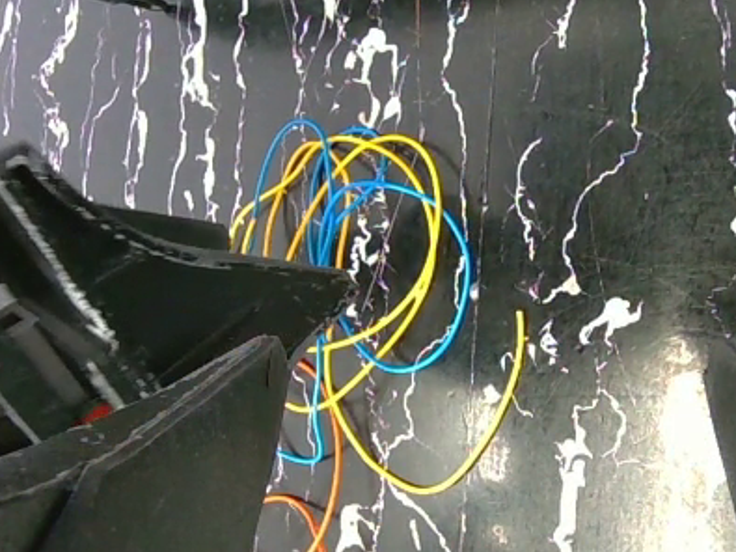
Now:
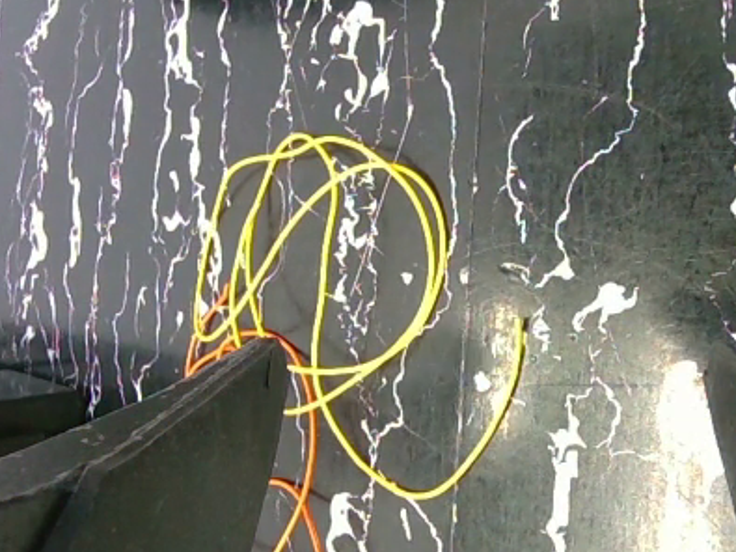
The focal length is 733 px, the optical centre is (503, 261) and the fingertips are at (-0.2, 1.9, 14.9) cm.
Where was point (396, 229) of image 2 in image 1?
[407, 246]
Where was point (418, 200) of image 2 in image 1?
[429, 218]
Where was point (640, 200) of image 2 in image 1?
[644, 218]
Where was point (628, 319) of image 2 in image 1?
[633, 333]
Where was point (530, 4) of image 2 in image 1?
[538, 32]
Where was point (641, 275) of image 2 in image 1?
[645, 290]
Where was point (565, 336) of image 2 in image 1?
[572, 349]
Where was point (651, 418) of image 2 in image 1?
[655, 428]
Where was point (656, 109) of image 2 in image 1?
[660, 132]
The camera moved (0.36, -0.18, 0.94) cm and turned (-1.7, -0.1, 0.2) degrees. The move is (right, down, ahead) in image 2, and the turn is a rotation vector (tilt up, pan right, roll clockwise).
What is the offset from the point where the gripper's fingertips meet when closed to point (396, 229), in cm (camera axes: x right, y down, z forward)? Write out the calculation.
Match in image 1: (407, 246)
Lens distortion: small, but the shift is too small to rely on once the turn is undone
Depth by eye ≈ 26.7 cm
Right of the camera = (x - centre x) × depth / focal length = (396 - 503) × 26.7 / 733 = -3.9 cm
Down from the camera = (y - centre y) × depth / focal length = (229 - 261) × 26.7 / 733 = -1.2 cm
Offset = (right, down, depth) - fingertips = (-3.9, -1.2, 26.7) - (-0.2, 1.9, 14.9) = (-3.7, -3.1, 11.8) cm
Between the fingers? no
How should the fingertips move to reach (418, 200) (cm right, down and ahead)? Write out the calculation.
Match in image 1: (429, 218)
Lens distortion: small, but the shift is too small to rely on once the turn is undone
Depth by eye ≈ 25.3 cm
Right of the camera = (x - centre x) × depth / focal length = (418 - 503) × 25.3 / 733 = -2.9 cm
Down from the camera = (y - centre y) × depth / focal length = (200 - 261) × 25.3 / 733 = -2.1 cm
Offset = (right, down, depth) - fingertips = (-2.9, -2.1, 25.3) - (-0.2, 1.9, 14.9) = (-2.7, -4.0, 10.4) cm
Between the fingers? no
